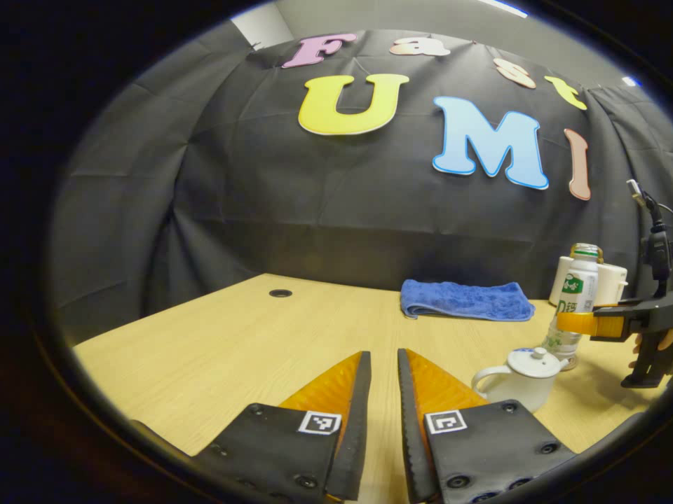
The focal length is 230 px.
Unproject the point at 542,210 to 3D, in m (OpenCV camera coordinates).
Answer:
(0.612, -0.153, 0.446)

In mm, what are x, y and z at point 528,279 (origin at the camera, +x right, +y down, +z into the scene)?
(576, 97, 481)

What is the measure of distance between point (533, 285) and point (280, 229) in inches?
31.97

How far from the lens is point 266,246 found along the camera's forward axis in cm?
68.5

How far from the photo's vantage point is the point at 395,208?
1.887 ft

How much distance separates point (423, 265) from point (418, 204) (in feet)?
0.648

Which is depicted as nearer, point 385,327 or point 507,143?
point 385,327

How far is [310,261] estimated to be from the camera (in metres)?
0.671

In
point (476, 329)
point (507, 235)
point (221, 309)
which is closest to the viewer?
point (476, 329)

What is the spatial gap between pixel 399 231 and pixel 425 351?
38.0cm

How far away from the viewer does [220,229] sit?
68.4cm

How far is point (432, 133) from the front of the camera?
528 mm

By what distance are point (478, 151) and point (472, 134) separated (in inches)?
2.87

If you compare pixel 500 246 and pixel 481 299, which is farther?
pixel 500 246

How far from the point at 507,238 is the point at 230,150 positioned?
927 millimetres

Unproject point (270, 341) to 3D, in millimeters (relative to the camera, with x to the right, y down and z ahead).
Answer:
(-111, 157, 315)

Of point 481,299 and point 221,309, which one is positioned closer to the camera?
point 221,309

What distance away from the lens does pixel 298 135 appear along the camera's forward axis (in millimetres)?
589

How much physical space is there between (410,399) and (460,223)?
578 millimetres

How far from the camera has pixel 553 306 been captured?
1.297ft

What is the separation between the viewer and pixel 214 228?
68.4 cm

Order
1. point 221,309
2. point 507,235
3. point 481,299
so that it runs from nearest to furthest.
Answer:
point 221,309 < point 481,299 < point 507,235

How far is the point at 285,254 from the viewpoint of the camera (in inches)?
26.91
